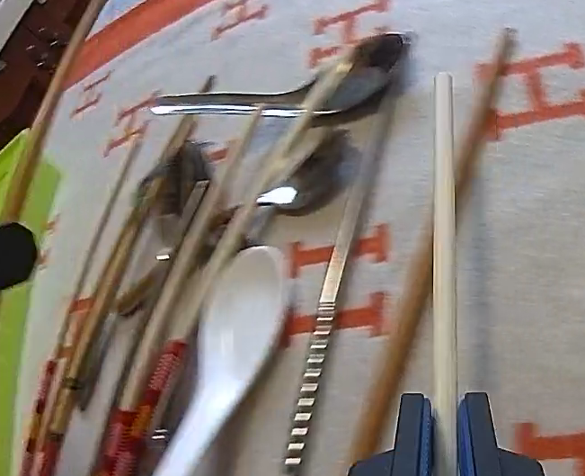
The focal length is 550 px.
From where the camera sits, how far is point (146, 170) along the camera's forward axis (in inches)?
13.07

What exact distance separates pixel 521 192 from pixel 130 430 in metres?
0.188

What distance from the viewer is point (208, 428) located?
0.190m

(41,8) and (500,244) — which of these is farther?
(41,8)

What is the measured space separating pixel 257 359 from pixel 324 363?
0.026 m

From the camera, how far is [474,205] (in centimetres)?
18.8

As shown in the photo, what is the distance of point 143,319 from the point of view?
0.249 metres

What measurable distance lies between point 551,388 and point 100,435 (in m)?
0.200

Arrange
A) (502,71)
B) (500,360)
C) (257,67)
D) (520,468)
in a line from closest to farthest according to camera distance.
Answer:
(520,468) < (500,360) < (502,71) < (257,67)

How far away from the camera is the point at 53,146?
459 mm

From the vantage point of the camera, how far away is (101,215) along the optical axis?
1.116ft

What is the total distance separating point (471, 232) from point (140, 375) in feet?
0.499

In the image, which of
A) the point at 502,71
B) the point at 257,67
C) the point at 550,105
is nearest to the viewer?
the point at 550,105

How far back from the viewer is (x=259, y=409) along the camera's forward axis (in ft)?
0.661

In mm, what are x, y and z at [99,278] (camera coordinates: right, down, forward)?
(-110, 21, 298)

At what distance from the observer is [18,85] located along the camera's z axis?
65.0 centimetres

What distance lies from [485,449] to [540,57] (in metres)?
0.173

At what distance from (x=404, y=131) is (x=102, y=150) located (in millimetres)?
248

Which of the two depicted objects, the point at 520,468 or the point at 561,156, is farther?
the point at 561,156

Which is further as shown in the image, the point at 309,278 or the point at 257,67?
the point at 257,67

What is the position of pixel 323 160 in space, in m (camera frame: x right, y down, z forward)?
(0.012, -0.032, 0.226)

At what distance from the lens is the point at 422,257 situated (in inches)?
7.48

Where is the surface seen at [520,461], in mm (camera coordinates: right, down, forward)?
(41, 41, 89)
